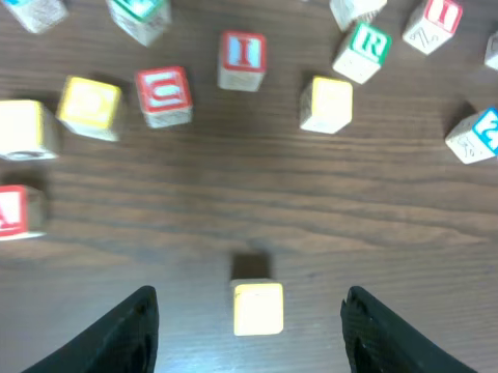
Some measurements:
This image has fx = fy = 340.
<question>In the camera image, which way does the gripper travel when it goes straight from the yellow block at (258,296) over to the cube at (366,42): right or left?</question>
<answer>Right.</answer>
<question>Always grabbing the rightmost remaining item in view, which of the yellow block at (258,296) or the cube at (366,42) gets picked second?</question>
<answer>The yellow block.</answer>
